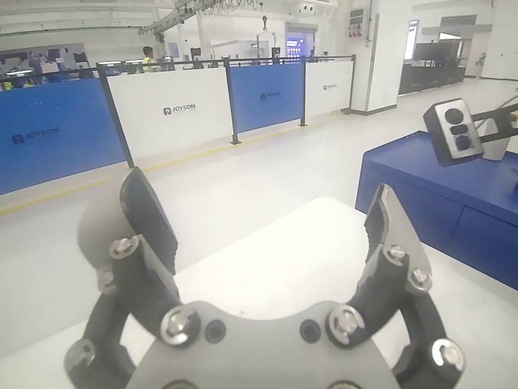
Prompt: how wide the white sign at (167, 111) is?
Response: Best guess: 96 cm.

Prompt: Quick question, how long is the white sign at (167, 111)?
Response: It comes to about 138 cm.

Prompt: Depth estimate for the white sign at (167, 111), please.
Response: 279 cm or so.

